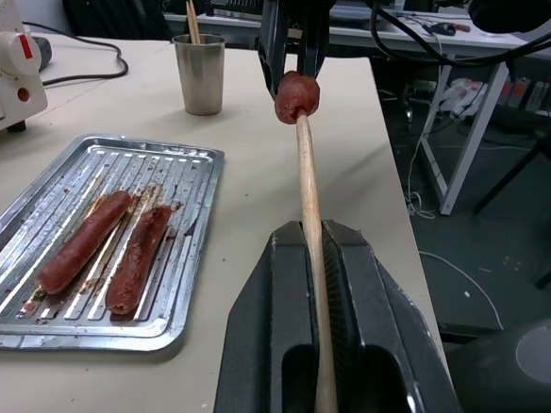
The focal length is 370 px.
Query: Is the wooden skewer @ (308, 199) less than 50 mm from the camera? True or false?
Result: False
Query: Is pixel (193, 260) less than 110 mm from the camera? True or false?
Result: False
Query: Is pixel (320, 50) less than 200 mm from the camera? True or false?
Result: False
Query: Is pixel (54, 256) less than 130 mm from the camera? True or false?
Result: False
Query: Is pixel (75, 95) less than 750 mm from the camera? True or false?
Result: True
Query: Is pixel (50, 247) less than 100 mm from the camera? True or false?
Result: False
